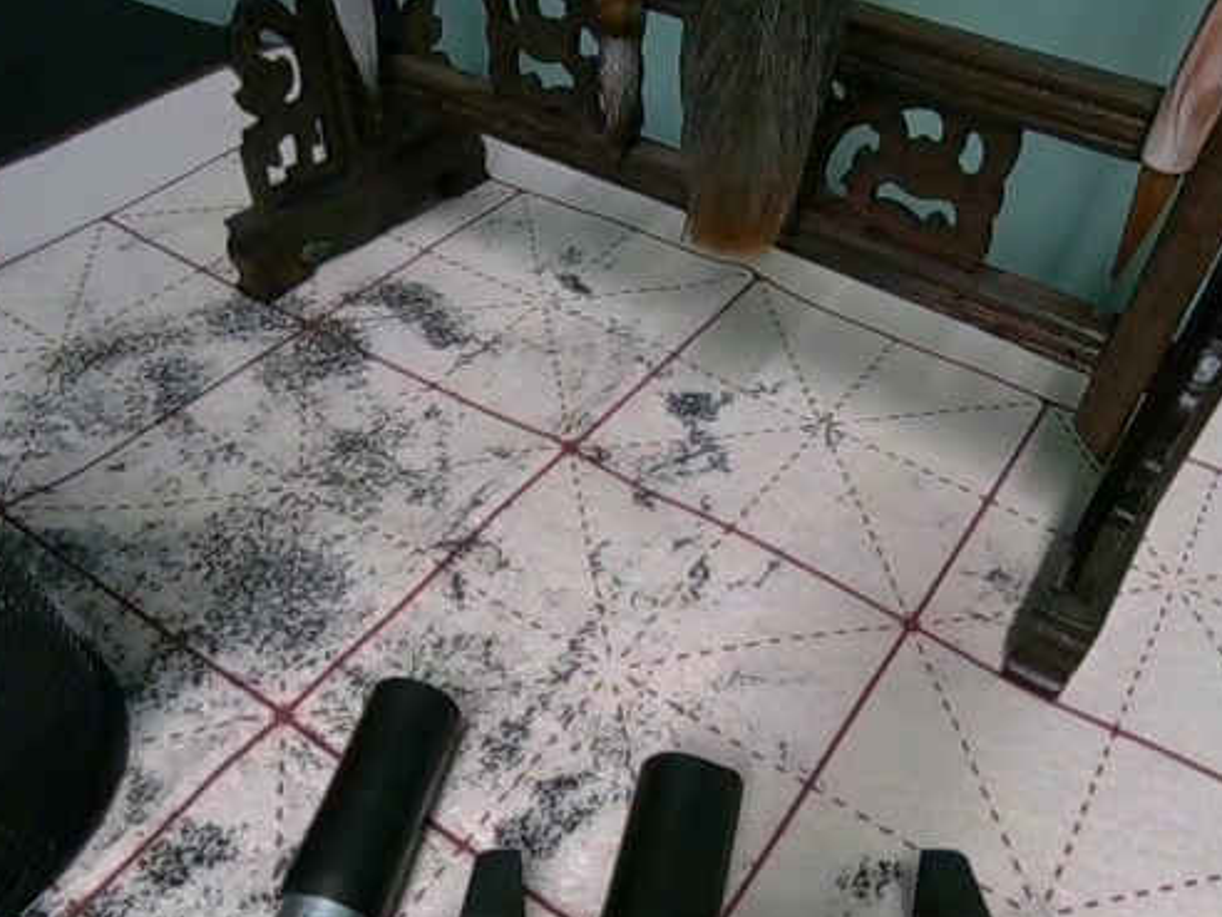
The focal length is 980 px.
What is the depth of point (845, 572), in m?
0.24
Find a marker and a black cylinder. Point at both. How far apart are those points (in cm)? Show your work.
Marker: at (346, 875), depth ≈ 16.7 cm
Black cylinder: at (671, 868), depth ≈ 16.9 cm
Offset in the image plane ≈ 5.6 cm
Depth offset = 16.9 − 16.7 = 0.2 cm
Total distance = √(offset in the image plane² + depth offset²) = √(5.6² + 0.2²) = 5.6 cm
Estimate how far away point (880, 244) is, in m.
0.22
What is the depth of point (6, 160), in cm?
34.5
